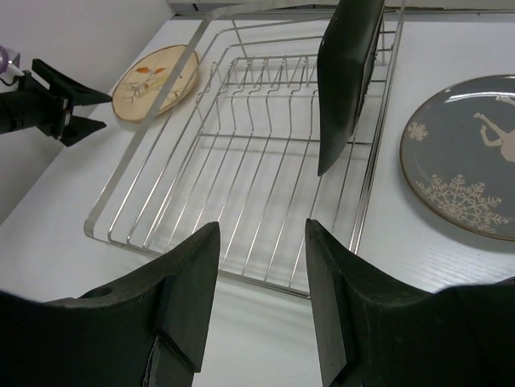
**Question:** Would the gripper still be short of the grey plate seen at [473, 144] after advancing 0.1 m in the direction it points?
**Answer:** yes

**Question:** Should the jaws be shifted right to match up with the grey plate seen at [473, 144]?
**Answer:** yes

